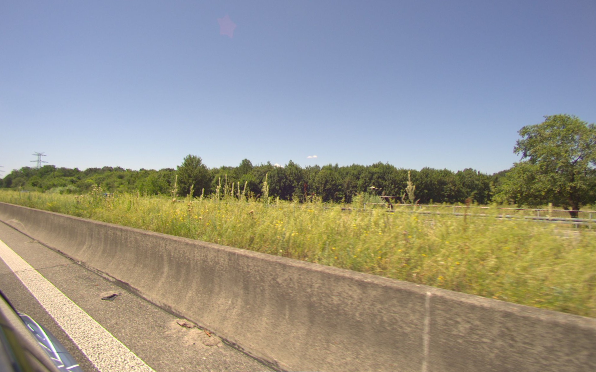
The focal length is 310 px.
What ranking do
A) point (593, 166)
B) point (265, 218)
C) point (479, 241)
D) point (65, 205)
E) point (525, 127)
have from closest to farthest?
point (479, 241) → point (265, 218) → point (65, 205) → point (593, 166) → point (525, 127)

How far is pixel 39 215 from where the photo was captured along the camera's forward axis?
9.63m

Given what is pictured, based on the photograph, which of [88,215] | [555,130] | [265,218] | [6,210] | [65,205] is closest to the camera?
[265,218]

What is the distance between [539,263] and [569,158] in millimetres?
39427

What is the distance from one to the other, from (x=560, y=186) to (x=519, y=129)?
29.2 feet

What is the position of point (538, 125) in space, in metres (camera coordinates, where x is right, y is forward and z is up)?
(30.00, 37.91, 7.11)

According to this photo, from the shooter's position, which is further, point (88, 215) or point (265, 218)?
point (88, 215)

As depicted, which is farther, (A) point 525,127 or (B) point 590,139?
(A) point 525,127

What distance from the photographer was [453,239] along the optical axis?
290 centimetres

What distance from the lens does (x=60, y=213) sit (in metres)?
8.02

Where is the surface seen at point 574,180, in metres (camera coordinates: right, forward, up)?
(31.72, 34.93, 0.46)

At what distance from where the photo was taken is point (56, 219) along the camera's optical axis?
8.20 meters

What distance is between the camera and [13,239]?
8838mm

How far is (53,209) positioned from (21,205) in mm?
4340

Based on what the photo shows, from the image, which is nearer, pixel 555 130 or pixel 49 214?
pixel 49 214

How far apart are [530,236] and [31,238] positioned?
11415mm

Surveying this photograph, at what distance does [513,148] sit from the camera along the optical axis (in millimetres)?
38032

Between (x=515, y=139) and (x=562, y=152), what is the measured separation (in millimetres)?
5833

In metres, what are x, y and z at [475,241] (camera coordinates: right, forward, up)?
(1.65, 2.79, -0.50)

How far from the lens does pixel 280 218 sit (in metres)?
6.28

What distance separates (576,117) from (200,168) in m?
68.3

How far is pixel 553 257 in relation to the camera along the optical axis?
240cm

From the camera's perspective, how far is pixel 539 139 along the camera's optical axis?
3623cm
